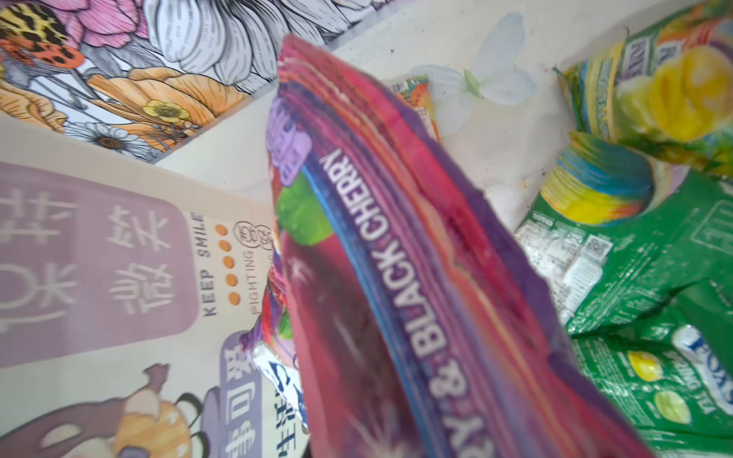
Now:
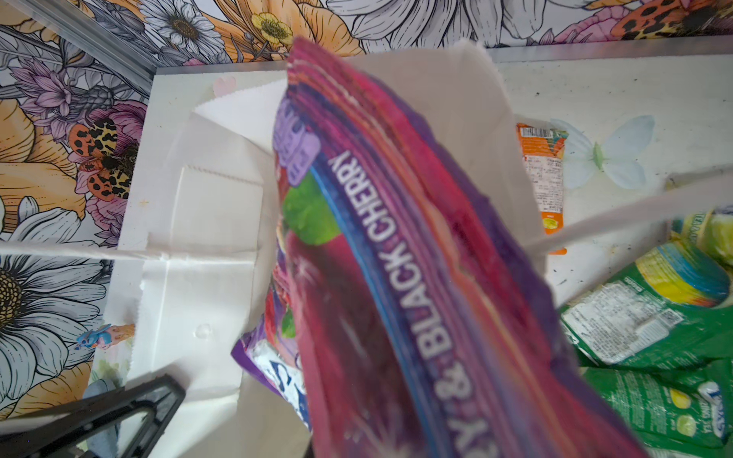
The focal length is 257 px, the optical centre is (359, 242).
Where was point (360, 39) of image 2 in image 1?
[234, 84]
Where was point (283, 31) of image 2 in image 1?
[175, 109]
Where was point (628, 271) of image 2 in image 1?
[535, 204]
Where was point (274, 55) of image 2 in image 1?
[186, 131]
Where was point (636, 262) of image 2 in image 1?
[541, 187]
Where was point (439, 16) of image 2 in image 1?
[275, 29]
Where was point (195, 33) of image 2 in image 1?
[120, 143]
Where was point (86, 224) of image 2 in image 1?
hidden
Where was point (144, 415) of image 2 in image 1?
out of view
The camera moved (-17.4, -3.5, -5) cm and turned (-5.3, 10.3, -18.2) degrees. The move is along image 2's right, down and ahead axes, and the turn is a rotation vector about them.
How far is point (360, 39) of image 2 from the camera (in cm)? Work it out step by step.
In image 1: (234, 84)
Lens distortion: small, but non-square pixels can throw off triangulation
Estimated depth ≈ 38.9 cm
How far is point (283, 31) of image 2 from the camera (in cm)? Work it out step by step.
In image 1: (175, 109)
Lens distortion: small, but non-square pixels can throw off triangulation
Estimated depth ≈ 40.3 cm
